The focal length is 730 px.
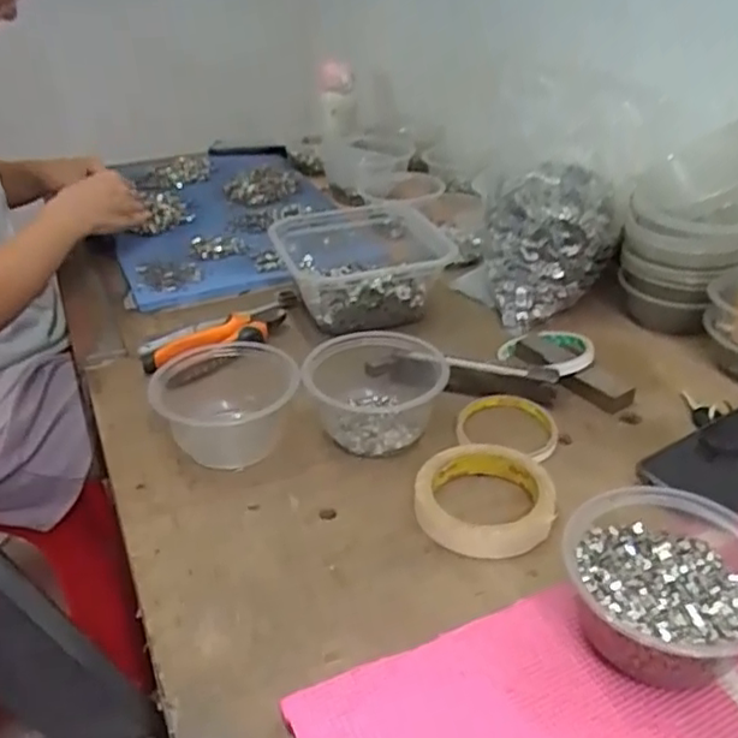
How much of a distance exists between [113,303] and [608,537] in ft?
1.996

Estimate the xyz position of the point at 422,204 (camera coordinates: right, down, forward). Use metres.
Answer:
(0.068, -0.210, 0.934)

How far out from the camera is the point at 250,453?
585 mm

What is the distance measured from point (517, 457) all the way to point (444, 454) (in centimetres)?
5.5

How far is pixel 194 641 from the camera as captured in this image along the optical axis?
44.1 centimetres

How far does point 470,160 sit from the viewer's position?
1.199 meters

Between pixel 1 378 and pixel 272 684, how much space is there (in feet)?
2.036

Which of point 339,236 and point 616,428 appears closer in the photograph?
point 616,428

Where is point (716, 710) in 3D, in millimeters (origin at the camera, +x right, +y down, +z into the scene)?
(185, 182, 388)

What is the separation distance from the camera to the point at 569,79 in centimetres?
72.6

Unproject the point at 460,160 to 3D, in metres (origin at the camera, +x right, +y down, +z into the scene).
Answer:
(0.150, -0.341, 1.191)

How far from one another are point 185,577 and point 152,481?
0.105 metres

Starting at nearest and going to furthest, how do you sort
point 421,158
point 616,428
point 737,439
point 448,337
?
point 616,428, point 737,439, point 448,337, point 421,158

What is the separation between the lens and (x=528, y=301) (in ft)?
2.438

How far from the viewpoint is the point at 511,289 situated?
75.3 centimetres

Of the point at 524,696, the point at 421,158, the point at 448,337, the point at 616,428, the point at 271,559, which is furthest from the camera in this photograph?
the point at 421,158

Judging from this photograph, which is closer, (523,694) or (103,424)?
(523,694)

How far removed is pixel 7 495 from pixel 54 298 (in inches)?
10.04

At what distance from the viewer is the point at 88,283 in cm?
86.1

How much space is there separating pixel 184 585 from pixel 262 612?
6.0cm

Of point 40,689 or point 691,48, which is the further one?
point 40,689

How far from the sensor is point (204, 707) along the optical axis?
406 mm

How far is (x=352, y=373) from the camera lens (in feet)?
2.128
